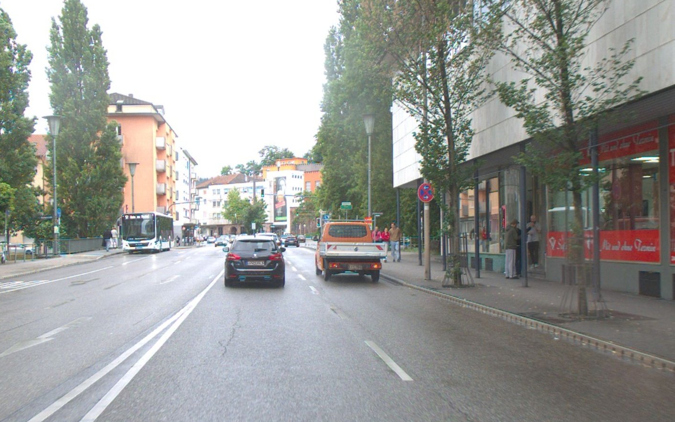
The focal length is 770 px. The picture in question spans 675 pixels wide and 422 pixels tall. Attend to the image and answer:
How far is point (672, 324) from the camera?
40.5 ft

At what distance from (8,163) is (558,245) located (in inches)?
1670

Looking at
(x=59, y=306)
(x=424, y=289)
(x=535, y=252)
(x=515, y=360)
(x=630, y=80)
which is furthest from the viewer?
(x=535, y=252)

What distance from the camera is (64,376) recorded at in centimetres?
846

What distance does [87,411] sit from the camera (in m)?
6.70

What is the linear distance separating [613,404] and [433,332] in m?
5.44

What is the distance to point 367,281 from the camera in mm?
25612

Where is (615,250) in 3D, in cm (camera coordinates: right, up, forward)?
(677, -92, 1904)

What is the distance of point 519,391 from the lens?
25.7 feet

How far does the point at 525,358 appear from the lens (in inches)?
386

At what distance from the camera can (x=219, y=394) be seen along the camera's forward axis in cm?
750

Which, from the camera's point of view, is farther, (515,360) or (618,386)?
(515,360)

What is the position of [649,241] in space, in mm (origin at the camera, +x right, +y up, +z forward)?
(6926, -656, 17408)

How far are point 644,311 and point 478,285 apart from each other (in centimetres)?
803

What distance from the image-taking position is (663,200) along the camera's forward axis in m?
16.8

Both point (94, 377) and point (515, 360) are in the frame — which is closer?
point (94, 377)

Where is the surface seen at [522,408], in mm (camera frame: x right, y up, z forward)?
(1696, -1725, 7081)

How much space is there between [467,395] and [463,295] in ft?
37.8

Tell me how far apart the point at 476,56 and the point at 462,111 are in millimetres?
2474

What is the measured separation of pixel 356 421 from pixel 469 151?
15561mm

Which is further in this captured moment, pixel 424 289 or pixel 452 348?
pixel 424 289

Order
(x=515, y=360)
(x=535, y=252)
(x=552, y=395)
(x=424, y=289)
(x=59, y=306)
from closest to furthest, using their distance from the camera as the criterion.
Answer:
(x=552, y=395)
(x=515, y=360)
(x=59, y=306)
(x=424, y=289)
(x=535, y=252)

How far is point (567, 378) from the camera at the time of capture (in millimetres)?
8486
